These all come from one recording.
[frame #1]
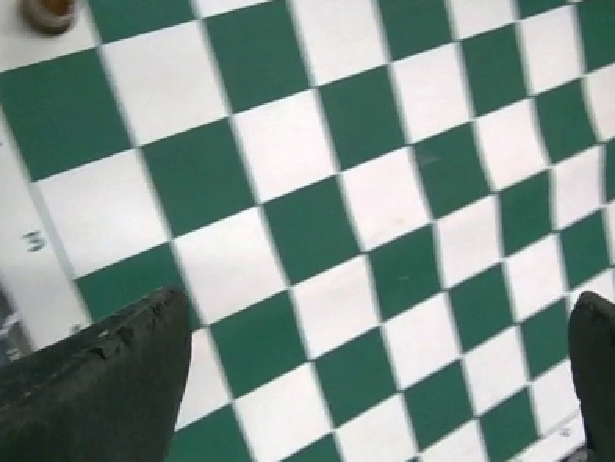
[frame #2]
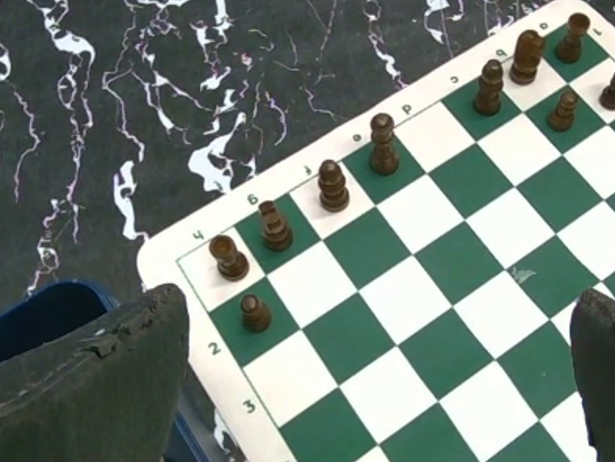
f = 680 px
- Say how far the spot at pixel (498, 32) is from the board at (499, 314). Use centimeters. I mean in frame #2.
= 19.2
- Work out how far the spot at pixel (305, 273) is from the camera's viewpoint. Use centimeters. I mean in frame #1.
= 28.9
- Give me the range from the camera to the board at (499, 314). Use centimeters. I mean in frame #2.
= 35.5
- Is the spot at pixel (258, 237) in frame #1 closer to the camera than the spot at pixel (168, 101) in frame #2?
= yes
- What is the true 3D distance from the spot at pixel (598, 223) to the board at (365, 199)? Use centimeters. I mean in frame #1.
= 14.8
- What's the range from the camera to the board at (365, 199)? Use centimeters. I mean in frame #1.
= 29.4
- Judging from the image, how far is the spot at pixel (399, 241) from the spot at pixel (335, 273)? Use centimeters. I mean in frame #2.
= 4.0
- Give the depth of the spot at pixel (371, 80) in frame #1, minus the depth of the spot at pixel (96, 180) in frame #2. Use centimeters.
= -13.5
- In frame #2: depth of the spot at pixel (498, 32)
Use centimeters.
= 43.1
